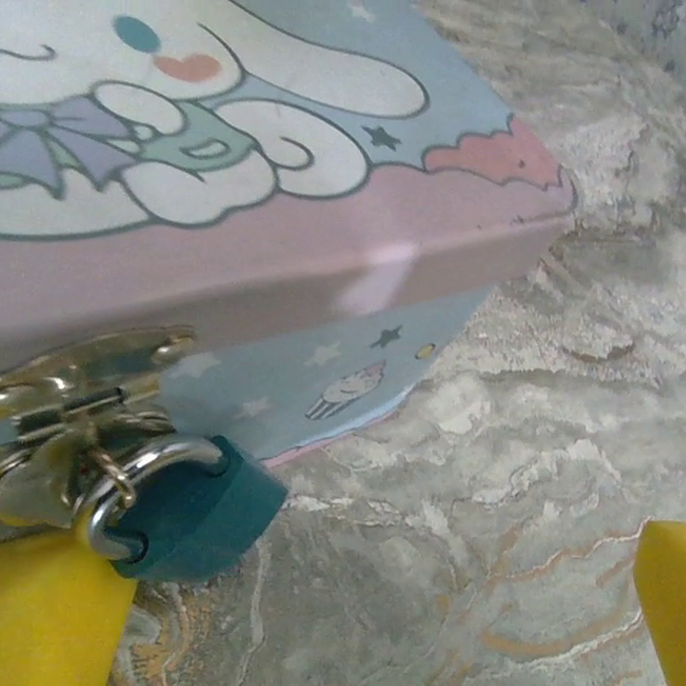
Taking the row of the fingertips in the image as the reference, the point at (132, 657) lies below it.
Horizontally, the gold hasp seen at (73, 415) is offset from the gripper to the left.
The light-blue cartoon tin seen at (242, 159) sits 64 mm from the gripper's fingertips.
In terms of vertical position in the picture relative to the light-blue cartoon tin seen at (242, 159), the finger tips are further down.
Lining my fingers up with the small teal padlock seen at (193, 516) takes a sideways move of 27 mm to the left.
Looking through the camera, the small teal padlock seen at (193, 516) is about 81 mm away.
